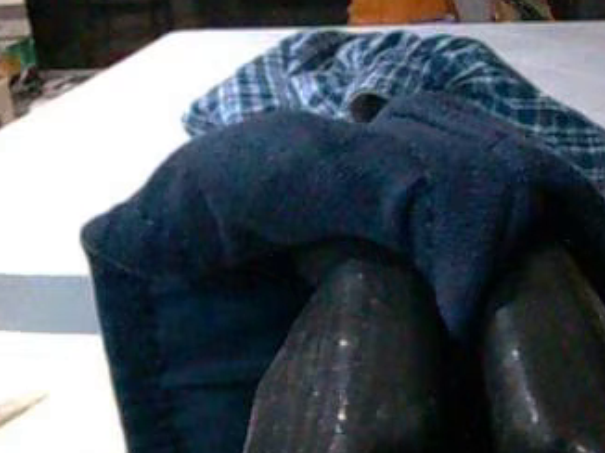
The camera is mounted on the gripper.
<question>Give me the range from the camera to the navy cloth at 340,203. [cm]</question>
<answer>8.5 centimetres</answer>
<question>How far are the surface at 286,266 and the navy cloth at 340,203 from each other? [cm]</question>
<answer>1.7 centimetres</answer>
<question>Roughly how far is the surface at 244,227 from the surface at 138,355 in the actual scene? [cm]</question>
<answer>3.5 centimetres</answer>
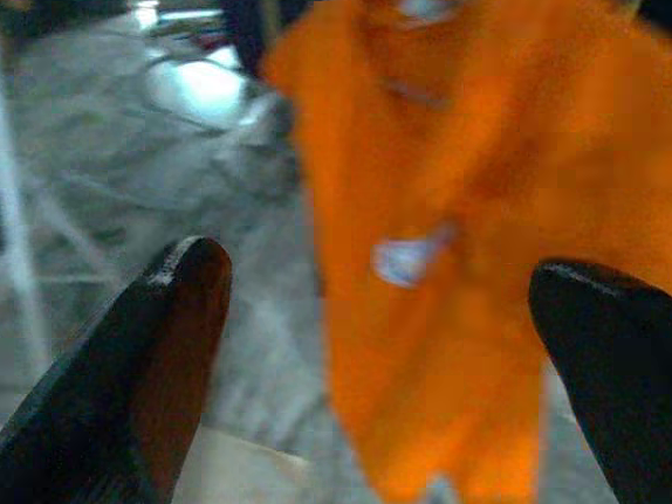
<question>Give me the range from the camera to the surface at 131,313. [cm]</question>
<answer>6.9 centimetres</answer>
<question>How far are the surface at 138,367 and the surface at 576,395 from each other? [cm]</question>
<answer>7.4 centimetres</answer>
<question>Roughly how far is the surface at 576,308 from the surface at 131,313 in the actual scene? [cm]</question>
<answer>7.4 centimetres</answer>
